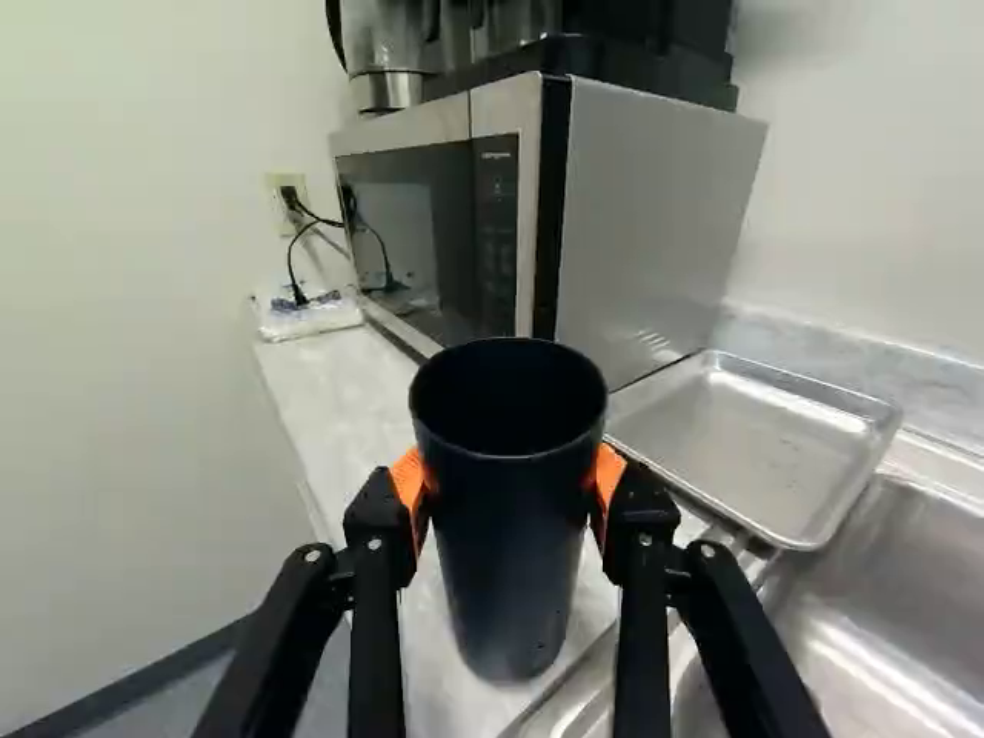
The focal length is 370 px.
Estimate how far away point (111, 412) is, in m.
0.660
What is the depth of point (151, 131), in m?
0.543
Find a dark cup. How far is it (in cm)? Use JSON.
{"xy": [508, 411], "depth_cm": 19.0}
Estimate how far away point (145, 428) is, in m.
0.701
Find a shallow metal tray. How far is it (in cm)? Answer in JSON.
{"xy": [774, 446], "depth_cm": 39.9}
